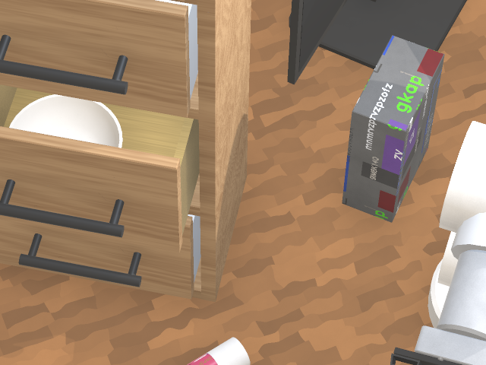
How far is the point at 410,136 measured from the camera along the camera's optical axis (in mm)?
1759

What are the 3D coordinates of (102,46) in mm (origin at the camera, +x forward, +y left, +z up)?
(1462, 117, 114)

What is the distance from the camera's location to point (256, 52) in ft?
6.510

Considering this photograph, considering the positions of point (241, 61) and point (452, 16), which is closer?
point (241, 61)

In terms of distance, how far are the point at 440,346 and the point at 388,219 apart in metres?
0.343

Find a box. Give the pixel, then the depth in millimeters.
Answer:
(391, 128), 1726 millimeters

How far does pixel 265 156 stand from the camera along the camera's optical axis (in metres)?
1.906

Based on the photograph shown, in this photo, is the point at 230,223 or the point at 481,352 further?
the point at 230,223

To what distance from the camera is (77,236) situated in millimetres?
1731

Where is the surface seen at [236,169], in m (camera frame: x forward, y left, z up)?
(1.778, 0.007, 0.013)

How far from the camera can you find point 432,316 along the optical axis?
5.848ft

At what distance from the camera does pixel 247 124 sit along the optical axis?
180.1 cm

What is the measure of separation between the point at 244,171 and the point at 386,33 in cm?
25.9

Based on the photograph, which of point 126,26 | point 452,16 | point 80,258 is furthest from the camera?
point 452,16

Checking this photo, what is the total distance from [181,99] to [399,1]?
581mm

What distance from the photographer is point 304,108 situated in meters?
1.942

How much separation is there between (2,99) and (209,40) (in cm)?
31.7

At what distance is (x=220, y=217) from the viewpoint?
171.3 cm
